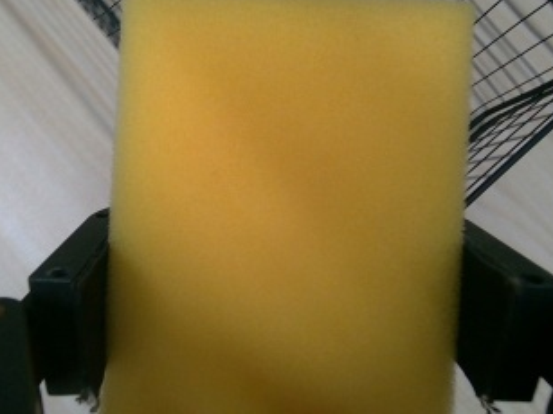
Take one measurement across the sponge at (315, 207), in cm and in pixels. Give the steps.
Real size ≈ 6.4 cm
Edge pixels: (112, 198), (461, 214)
Apparent size = √((461 − 112)² + (214 − 198)²) = 349 px
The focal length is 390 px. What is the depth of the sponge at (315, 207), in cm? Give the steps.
Distance = focal length × real size ÷ apparent size = 390 × 6.4 ÷ 349 = 7.2 cm
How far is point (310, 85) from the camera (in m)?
0.066
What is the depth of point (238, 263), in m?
0.069
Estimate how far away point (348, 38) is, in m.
0.066
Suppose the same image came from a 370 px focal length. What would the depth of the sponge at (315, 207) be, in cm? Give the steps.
Distance = focal length × real size ÷ apparent size = 370 × 6.4 ÷ 349 = 6.8 cm
